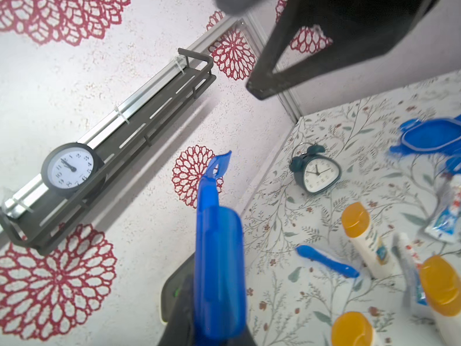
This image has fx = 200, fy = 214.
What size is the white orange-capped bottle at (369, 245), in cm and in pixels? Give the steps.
Real size ~ 12.2 cm
Edge pixels: (347, 206), (387, 276)
Size in pixels = sqrt((387 - 347)**2 + (276 - 206)**2) = 81 px
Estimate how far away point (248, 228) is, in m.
0.550
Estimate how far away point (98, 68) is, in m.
0.431
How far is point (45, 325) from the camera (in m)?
0.349
